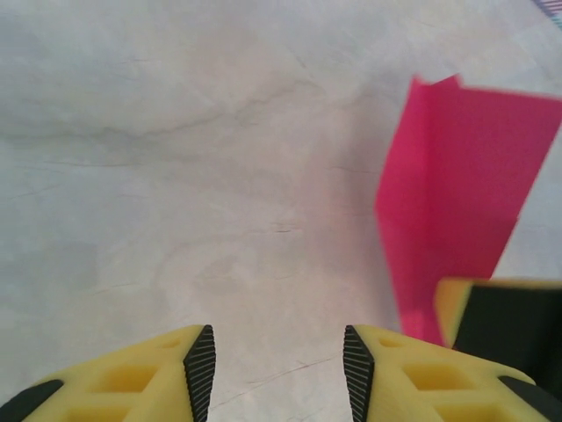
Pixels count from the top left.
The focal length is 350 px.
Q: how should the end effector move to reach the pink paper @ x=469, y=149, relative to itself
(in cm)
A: 11.4cm right, then 1.7cm up, then 13.1cm forward
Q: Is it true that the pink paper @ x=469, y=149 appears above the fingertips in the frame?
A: yes
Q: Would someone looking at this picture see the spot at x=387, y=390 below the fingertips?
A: yes
